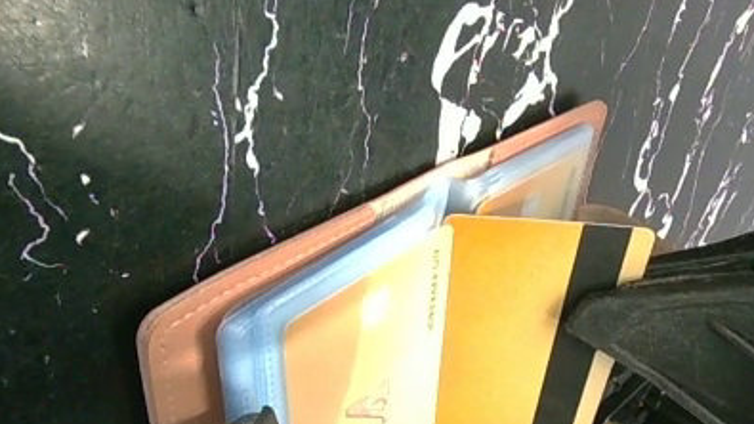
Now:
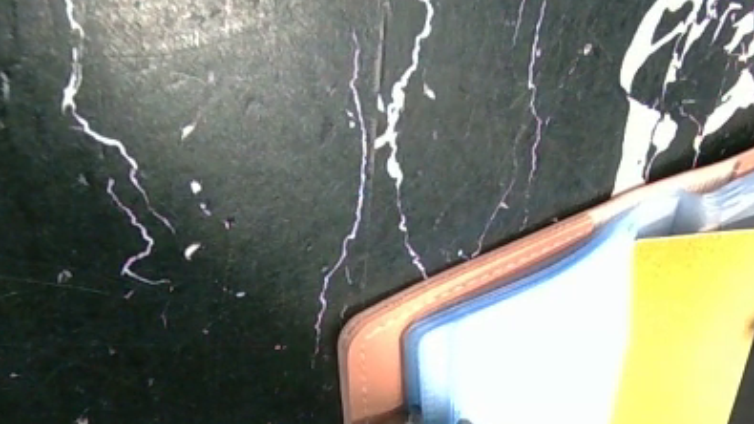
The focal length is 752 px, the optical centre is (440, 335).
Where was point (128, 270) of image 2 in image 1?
[27, 255]
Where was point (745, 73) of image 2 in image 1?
[531, 75]
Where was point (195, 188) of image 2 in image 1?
[85, 180]
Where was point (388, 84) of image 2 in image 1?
[244, 88]
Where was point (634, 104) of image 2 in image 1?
[445, 102]
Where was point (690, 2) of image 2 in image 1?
[482, 18]
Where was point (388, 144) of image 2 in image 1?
[246, 139]
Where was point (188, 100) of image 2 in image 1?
[77, 102]
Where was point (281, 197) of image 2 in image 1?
[158, 187]
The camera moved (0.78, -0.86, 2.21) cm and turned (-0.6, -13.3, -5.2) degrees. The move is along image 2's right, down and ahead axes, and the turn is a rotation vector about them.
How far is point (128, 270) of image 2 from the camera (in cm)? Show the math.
Match in image 1: (27, 255)
Lens distortion: small
With the camera's turn undone = (27, 255) rotated by (0.6, 13.3, 5.2) degrees = (239, 228)
Disparity in x = 239 - 128 = 111 px
Pixels from centre = 239 - 440 = -201 px
Depth = (focal length · move right - pixels from centre · move ahead) / disparity = (752 · 0.78 - (-201) · 2.21) / 111 = (586.56 - (-444.21)) / 111 = 1030.77 / 111 = 9.3 cm
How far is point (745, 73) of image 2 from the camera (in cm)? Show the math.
Match in image 1: (531, 75)
Lens distortion: small
With the camera's turn undone = (531, 75) rotated by (0.6, 13.3, 5.2) degrees = (743, 68)
Disparity in y = 68 - 73 = -5 px, too small to triangulate
Estimated depth ≈ 16.0 cm
